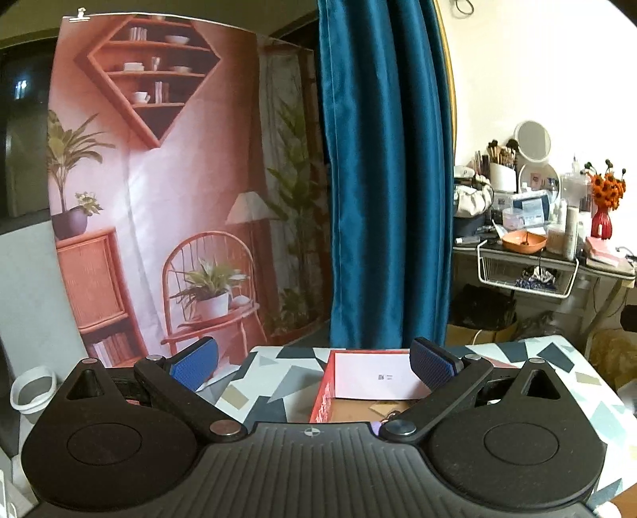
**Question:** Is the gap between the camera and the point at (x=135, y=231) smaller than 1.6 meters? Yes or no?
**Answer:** yes

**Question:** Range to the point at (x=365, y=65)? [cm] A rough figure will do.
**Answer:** approx. 56 centimeters

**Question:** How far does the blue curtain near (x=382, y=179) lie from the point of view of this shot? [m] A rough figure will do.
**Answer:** approx. 0.64 meters

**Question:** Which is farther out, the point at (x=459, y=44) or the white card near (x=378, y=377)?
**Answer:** the point at (x=459, y=44)

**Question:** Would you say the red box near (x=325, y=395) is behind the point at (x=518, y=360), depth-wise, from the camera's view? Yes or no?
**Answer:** no

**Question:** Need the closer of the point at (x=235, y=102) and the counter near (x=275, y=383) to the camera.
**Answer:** the counter near (x=275, y=383)

